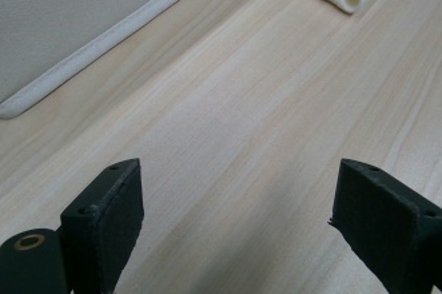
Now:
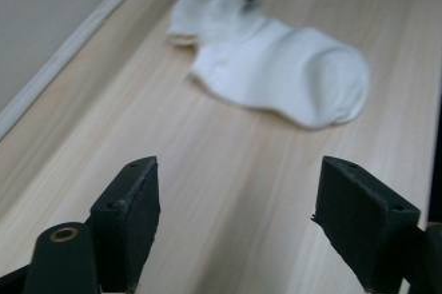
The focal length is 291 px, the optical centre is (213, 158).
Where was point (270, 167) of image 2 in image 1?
[411, 90]
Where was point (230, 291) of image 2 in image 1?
hidden
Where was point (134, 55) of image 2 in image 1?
out of view
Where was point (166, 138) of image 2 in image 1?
[314, 43]
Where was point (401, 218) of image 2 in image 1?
on the gripper
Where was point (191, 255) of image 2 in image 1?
[332, 140]
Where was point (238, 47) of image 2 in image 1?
out of view
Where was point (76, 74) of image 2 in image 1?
out of view
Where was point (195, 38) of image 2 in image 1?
out of view
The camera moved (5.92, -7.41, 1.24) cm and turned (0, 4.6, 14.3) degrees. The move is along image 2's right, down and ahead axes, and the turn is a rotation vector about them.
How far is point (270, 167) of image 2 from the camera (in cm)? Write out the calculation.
Match in image 1: (411, 90)
Lens distortion: small
Without the rotation = (411, 90) rotated by (0, -4.6, -14.3) degrees = (357, 51)
Shift in y = 51 - 167 = -116 px
Pixels from centre = 51 - 158 = -107 px
Depth = (focal length * move down - pixels from centre * move ahead) / shift = (291 * (-7.41) - (-107) * 1.24) / (-116) = (-2156.31 - (-132.68)) / (-116) = -2023.63 / (-116) = 17.4 cm
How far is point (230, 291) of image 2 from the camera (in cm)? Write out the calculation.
Match in image 1: hidden, so can't triangulate
Depth by eye ~ 14.3 cm
